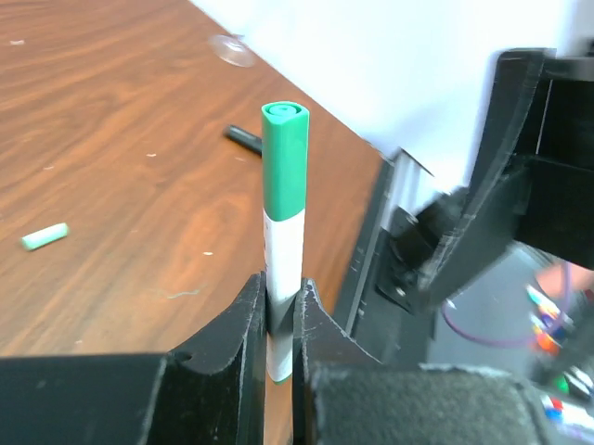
i need the depth for the point at (x=554, y=135)
No need to be exact. -> approximately 163 millimeters
Distance between the point at (x=83, y=263) and the point at (x=546, y=343) please
No need to be exact. -> approximately 744 millimeters
What's the distance between the point at (x=141, y=70) and the point at (x=176, y=88)? No need to be exact. -> approximately 50 millimeters
Seen from the camera, which is farther off, the point at (x=546, y=343) or the point at (x=176, y=88)? -> the point at (x=546, y=343)
Which one is deeper in the image, the point at (x=83, y=263) or the point at (x=435, y=204)? -> the point at (x=435, y=204)
Estimate the distance from the camera to the point at (x=141, y=70). No need to be exact. -> approximately 493 millimeters
Range to the point at (x=456, y=339)? No need to be exact. -> approximately 531 millimeters
